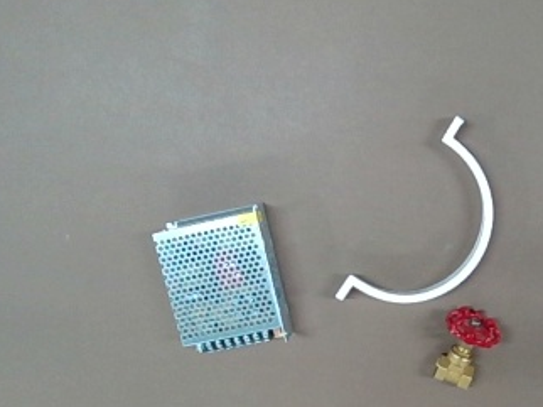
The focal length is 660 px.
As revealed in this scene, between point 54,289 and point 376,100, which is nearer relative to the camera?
point 376,100

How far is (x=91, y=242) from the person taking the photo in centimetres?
67.5

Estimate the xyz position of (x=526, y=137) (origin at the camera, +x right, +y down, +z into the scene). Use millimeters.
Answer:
(233, -61, 578)

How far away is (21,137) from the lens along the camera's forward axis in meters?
0.682

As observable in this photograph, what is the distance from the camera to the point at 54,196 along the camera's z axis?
26.74 inches

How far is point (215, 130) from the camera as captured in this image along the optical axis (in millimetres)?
640

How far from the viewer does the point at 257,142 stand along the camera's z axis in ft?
2.075

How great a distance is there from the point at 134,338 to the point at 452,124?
0.376 m

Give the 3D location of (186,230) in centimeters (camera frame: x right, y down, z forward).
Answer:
(-7.6, 2.6, 62.2)

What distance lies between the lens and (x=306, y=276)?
24.87 inches

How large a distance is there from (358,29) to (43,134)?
1.041 ft

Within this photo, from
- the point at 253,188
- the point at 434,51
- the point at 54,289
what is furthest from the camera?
the point at 54,289

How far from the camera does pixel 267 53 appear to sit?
0.624 meters

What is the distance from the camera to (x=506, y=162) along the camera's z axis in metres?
0.583

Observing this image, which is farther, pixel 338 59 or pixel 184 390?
pixel 184 390

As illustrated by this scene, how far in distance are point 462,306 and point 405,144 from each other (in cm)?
16.2

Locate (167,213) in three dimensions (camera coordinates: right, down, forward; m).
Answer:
(-0.097, 0.011, 0.656)

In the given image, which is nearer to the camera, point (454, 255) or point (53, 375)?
point (454, 255)

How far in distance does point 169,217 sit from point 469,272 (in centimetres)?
29.2

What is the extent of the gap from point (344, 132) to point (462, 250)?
0.156 m

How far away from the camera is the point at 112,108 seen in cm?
66.0

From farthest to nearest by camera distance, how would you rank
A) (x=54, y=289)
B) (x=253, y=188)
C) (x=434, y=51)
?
(x=54, y=289) > (x=253, y=188) > (x=434, y=51)

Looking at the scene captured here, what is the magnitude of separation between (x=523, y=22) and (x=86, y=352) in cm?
52.8
